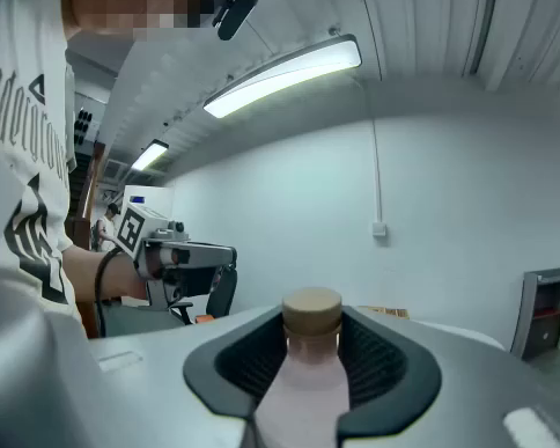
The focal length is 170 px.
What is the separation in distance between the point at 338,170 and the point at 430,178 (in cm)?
66.3

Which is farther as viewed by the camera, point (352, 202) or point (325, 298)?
point (352, 202)

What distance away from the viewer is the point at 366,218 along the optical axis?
1.09 meters

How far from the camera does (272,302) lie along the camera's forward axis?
1457mm

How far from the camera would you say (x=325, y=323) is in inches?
3.36

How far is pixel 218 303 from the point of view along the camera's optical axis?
1383 mm

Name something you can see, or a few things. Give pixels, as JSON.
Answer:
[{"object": "small bottle", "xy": [303, 387]}]

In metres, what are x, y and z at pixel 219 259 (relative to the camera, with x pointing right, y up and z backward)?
(-0.089, -0.052, -0.254)

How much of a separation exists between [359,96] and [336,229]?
115.7cm

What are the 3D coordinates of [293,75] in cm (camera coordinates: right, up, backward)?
(4.6, 91.7, -89.5)

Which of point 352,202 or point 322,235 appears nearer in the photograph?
point 352,202

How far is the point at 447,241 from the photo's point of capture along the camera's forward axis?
77.2cm

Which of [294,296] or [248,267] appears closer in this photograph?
[294,296]

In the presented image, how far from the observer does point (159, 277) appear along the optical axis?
262 mm

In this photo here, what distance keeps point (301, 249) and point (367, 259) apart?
0.51m

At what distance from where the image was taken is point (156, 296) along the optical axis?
0.871 ft

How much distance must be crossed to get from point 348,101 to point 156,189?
3.09 meters

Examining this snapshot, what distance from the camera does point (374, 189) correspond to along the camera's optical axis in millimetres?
1071
